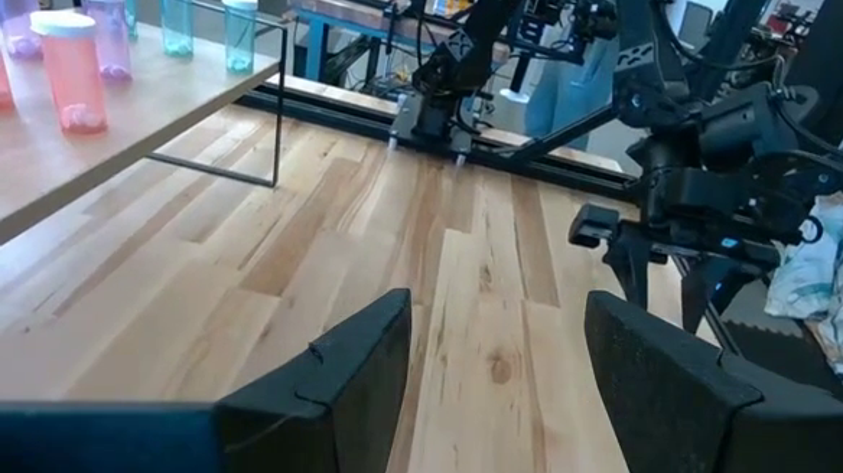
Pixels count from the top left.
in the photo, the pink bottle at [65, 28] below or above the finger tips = above
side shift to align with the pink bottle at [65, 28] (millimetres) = left: 224
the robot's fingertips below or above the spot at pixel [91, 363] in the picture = above
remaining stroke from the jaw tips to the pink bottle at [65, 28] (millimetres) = 172
